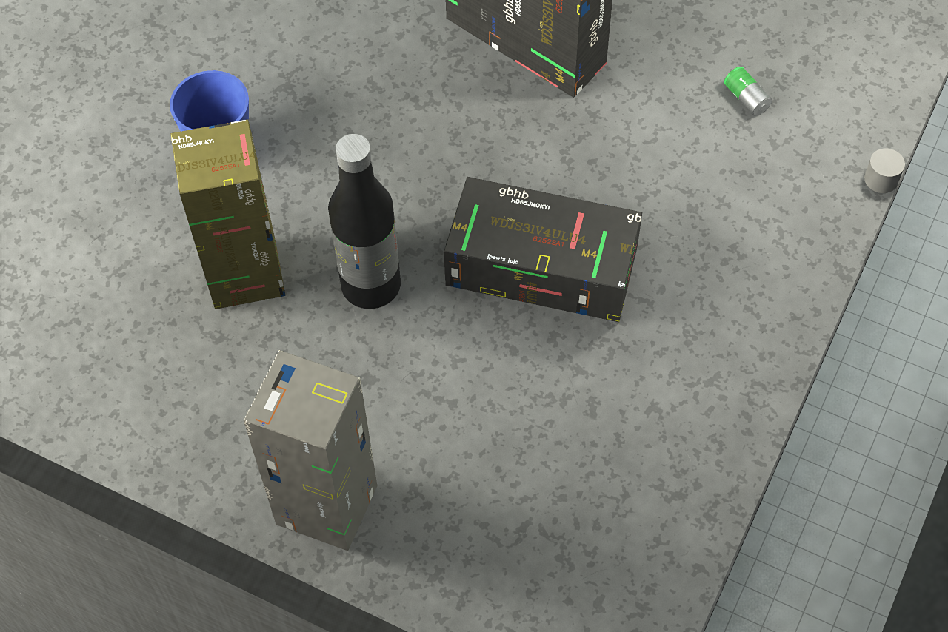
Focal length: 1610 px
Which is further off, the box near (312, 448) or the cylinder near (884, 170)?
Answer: The cylinder is farther.
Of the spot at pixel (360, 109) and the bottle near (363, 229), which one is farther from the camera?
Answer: The spot at pixel (360, 109) is further.
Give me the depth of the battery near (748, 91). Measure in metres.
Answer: Its depth is about 1.69 metres.
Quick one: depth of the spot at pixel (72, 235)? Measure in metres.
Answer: Its depth is about 1.64 metres.
